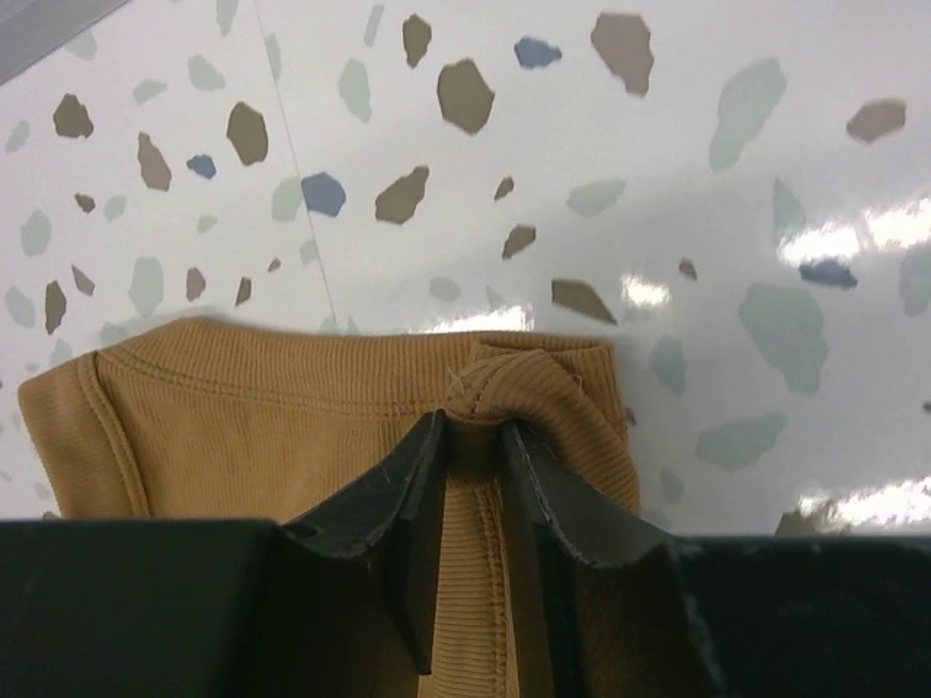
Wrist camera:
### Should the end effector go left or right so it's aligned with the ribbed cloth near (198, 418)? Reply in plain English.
left

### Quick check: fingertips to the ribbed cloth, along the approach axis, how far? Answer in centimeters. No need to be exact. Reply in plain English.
Still 2cm.

